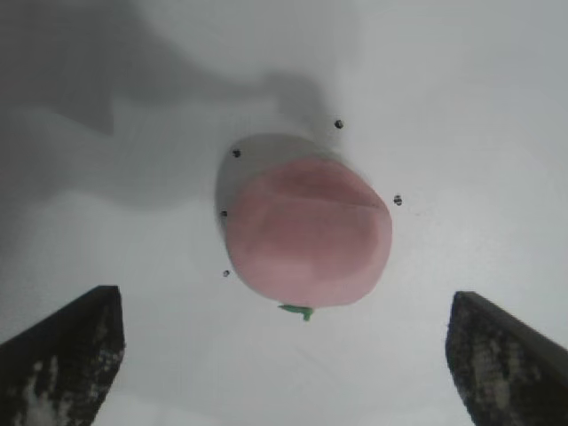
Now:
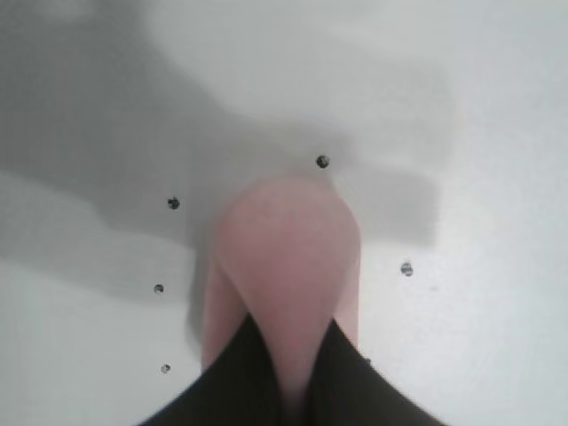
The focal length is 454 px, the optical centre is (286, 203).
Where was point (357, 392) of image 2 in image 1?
on the gripper
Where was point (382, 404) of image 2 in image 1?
on the gripper
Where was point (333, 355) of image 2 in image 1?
on the gripper
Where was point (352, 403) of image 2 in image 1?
on the gripper
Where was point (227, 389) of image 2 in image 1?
on the gripper
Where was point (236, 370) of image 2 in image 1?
on the gripper
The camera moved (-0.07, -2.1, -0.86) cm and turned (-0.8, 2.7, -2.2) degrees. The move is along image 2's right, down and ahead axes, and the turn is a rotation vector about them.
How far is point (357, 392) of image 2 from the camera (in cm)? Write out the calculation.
In image 1: it moves with the camera, so can't triangulate
Depth ~ 7.3 cm
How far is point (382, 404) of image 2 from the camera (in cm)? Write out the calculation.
In image 1: it moves with the camera, so can't triangulate
Depth ~ 7.0 cm
